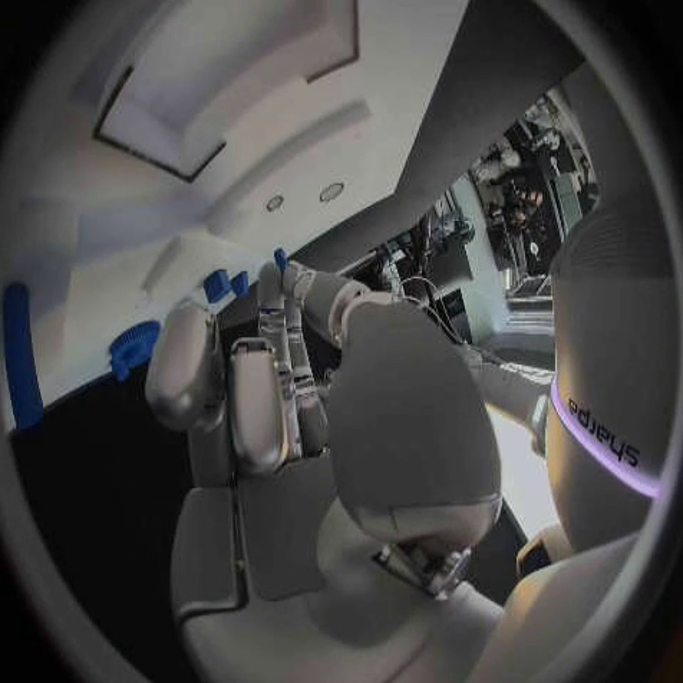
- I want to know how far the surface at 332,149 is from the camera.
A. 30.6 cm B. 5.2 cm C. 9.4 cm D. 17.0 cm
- C
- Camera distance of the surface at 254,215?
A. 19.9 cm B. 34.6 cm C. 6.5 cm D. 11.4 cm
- D
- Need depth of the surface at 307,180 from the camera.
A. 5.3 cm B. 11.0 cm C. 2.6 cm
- B
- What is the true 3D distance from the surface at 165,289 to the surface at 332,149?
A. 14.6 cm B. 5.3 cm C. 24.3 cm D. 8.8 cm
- A
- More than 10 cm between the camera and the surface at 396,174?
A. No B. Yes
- B
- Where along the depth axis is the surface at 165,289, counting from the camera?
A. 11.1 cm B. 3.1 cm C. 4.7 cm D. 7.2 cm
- A
